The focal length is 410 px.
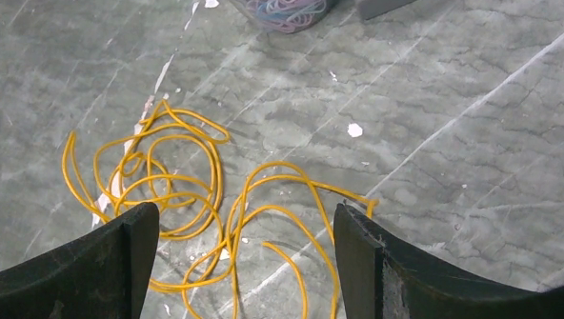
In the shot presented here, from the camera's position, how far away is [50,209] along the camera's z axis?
0.26m

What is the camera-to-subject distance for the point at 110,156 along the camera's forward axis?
249 mm

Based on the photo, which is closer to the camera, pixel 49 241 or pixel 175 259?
pixel 175 259

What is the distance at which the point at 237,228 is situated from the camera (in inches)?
8.51

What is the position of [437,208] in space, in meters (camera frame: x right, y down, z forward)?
(0.070, 0.022, 0.190)

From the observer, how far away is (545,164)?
0.589 ft

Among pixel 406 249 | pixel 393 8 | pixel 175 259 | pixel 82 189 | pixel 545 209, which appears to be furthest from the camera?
pixel 82 189

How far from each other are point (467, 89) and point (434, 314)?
15.2cm

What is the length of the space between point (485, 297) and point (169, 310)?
0.651 feet

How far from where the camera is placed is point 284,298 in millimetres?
208

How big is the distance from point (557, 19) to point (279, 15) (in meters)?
0.12

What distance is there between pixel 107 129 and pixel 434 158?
0.19 m

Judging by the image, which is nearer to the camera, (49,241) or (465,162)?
(465,162)

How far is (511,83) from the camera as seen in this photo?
186 mm

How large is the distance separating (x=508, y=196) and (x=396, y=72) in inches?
2.92

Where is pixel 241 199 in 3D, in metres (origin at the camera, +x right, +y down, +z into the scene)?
(-0.022, 0.021, 0.217)

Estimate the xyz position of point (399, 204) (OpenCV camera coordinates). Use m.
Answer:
(0.055, 0.021, 0.196)

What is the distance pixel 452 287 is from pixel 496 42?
15.3 cm

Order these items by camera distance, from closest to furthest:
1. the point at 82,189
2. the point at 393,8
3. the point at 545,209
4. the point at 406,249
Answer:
the point at 406,249 → the point at 545,209 → the point at 393,8 → the point at 82,189

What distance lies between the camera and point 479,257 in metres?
0.18

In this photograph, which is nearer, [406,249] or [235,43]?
[406,249]

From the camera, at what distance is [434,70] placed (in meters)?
0.20

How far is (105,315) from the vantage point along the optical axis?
0.10 meters
